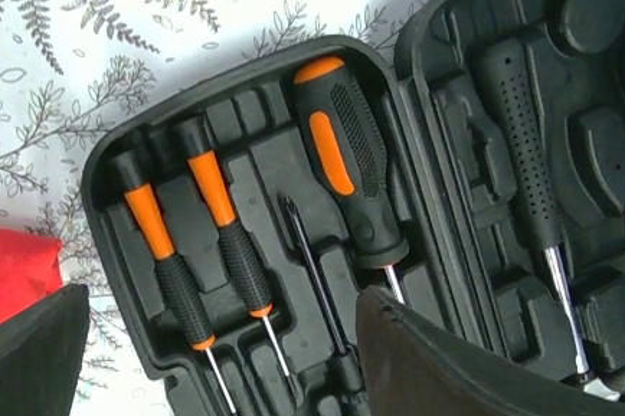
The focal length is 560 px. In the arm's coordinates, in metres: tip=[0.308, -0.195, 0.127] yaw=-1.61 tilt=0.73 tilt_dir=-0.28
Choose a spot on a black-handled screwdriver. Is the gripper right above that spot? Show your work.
Black-handled screwdriver: at (174, 277)
Spot straight below the gripper: (178, 234)
Error right in the image ≈ -0.001 m
Error up in the image ≈ -0.018 m
Image right, in the arm's axes = (cos(yaw), sin(yaw)) = (cos(-1.61), sin(-1.61)) = (-0.039, -0.999)
Image up, in the arm's axes = (-sin(yaw), cos(yaw)) = (0.999, -0.039)
Move = error right × image right + error up × image up = -0.001 × (-0.039, -0.999) + (-0.018) × (0.999, -0.039) = (-0.018, 0.002) m
New position = tip + move = (0.308, -0.195) + (-0.018, 0.002) = (0.290, -0.193) m
Length of the move = √((-0.018)² + 0.002²) = 0.018 m
Lined up (within 0.02 m)? 0.018 < 0.02, so yes
